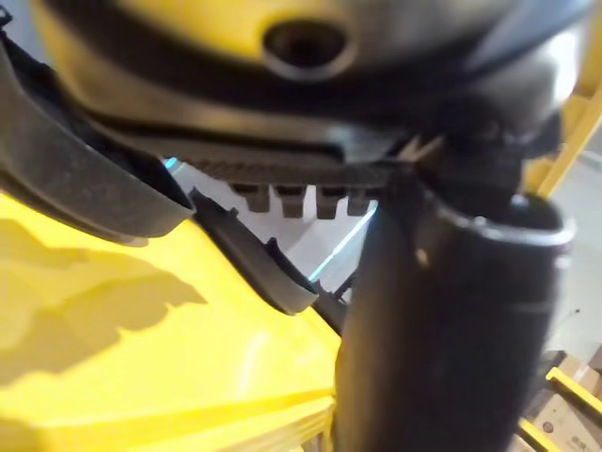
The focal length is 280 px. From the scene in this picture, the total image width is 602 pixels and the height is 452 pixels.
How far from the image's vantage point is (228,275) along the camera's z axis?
32.7cm

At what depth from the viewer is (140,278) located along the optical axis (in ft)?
0.60

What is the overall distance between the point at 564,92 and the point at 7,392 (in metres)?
0.15

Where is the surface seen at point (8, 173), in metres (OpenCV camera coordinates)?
(-0.152, -0.034, 0.137)

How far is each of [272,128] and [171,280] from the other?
19.9cm

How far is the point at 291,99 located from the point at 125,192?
0.17 m

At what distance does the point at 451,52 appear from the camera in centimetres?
4.0

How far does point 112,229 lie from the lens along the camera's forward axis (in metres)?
0.18

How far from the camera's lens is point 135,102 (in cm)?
4.6

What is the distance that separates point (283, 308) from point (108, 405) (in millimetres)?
263

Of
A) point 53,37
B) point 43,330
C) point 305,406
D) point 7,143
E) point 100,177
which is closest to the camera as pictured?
point 53,37

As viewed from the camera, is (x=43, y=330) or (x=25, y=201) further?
(x=25, y=201)

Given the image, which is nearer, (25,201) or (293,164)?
(293,164)

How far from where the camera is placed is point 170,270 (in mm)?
225

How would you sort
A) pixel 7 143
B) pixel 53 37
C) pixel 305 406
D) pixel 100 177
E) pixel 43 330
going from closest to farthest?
1. pixel 53 37
2. pixel 43 330
3. pixel 7 143
4. pixel 100 177
5. pixel 305 406

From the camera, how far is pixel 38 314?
10.7cm

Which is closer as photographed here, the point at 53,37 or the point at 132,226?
the point at 53,37

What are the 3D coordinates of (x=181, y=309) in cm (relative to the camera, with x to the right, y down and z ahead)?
(-9.0, 4.6, 19.1)

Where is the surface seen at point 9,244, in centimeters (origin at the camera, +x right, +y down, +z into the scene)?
(-13.4, 0.1, 12.2)

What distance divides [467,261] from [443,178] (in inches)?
0.60

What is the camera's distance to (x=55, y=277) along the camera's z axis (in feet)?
0.42

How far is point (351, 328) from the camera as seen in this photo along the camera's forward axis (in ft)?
0.21

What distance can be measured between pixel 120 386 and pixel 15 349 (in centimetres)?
3.7
